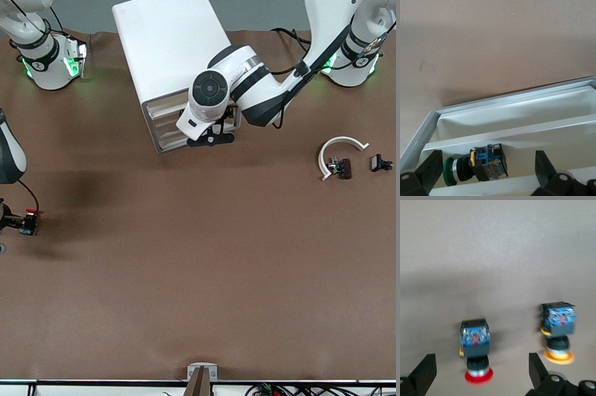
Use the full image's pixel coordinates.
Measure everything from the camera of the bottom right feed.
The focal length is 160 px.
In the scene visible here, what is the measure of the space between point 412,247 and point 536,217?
0.508ft

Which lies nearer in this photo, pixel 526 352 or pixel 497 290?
pixel 497 290

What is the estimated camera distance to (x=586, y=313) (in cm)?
23.6

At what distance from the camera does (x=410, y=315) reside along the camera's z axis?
19.8cm

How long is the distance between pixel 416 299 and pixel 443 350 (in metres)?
0.079

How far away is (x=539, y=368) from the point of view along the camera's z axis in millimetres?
120

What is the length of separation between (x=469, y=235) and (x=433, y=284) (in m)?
0.075

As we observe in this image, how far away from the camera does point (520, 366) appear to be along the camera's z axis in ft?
0.782

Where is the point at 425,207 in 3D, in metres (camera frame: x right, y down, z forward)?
(-0.082, -0.103, 0.175)

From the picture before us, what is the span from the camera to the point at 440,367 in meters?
0.220

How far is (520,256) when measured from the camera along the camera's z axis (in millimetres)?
203

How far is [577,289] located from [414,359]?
0.804 ft

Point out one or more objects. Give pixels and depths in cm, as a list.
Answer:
- yellow button [559, 357]: 21.1 cm

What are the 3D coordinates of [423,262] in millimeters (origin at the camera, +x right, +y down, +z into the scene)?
(-89, -43, 187)

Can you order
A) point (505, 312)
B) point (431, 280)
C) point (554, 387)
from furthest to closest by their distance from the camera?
point (505, 312) > point (431, 280) > point (554, 387)

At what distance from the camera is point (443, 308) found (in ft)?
0.665

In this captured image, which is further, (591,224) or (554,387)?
(591,224)

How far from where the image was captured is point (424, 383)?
0.400ft
